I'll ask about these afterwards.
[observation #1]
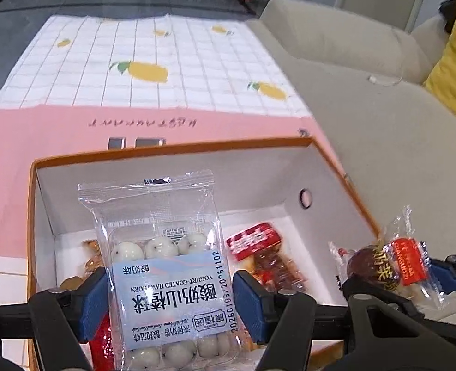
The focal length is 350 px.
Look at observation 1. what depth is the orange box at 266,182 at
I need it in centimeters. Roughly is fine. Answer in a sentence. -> In camera coordinates, the orange box at 266,182 has a depth of 40 cm.
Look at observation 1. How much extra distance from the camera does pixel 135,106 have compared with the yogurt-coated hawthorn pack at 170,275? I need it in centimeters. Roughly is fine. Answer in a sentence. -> Along the viewing axis, pixel 135,106 lies beyond the yogurt-coated hawthorn pack at 170,275 by 40 cm.
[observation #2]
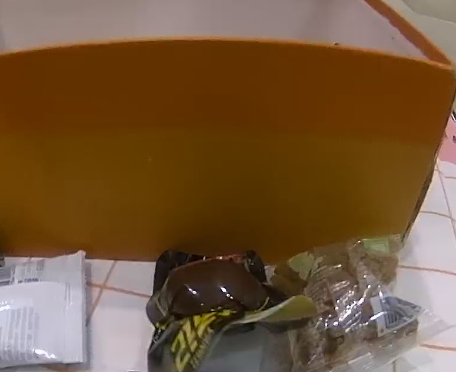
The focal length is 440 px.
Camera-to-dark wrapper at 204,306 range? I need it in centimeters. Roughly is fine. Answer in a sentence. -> The dark wrapper at 204,306 appears at a camera distance of 14 cm.
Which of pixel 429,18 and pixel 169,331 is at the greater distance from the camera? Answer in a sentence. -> In this photo, of pixel 429,18 and pixel 169,331, the more distant one is pixel 429,18.
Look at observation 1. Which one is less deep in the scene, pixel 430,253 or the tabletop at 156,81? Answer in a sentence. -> Of the two, pixel 430,253 and the tabletop at 156,81, the one nearest the camera is pixel 430,253.
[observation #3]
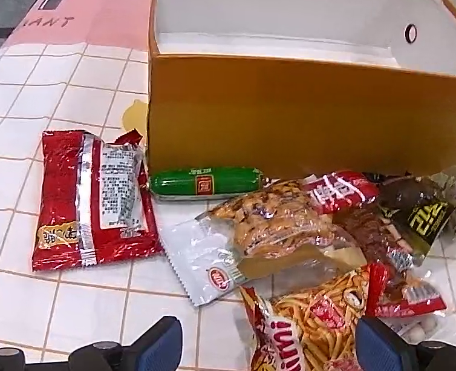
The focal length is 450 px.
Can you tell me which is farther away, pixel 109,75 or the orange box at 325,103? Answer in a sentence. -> As for pixel 109,75 and the orange box at 325,103, the farther away is pixel 109,75.
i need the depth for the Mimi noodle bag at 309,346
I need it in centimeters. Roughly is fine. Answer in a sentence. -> The Mimi noodle bag at 309,346 has a depth from the camera of 22 cm.
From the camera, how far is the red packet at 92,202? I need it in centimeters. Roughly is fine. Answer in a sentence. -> In this image, the depth of the red packet at 92,202 is roughly 30 cm.
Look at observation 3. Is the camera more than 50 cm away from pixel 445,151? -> no
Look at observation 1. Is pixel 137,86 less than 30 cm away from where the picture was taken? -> no
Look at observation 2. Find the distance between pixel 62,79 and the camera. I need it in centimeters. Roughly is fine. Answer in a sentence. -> Pixel 62,79 lies at roughly 16 cm from the camera.
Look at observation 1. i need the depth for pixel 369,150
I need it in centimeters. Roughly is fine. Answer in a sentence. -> In camera coordinates, pixel 369,150 has a depth of 61 cm.
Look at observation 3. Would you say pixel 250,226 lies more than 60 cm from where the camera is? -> no
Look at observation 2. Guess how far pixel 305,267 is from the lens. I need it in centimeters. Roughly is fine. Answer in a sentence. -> The camera's distance to pixel 305,267 comes out to 19 cm.
